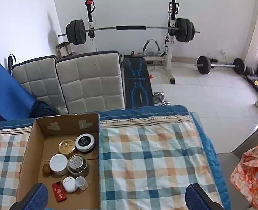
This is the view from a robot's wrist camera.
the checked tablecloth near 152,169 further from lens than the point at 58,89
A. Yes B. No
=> B
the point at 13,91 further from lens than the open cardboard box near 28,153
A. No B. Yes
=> B
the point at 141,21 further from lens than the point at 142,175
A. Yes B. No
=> A
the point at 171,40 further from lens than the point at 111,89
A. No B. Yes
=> B
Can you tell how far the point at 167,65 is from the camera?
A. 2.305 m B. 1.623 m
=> A
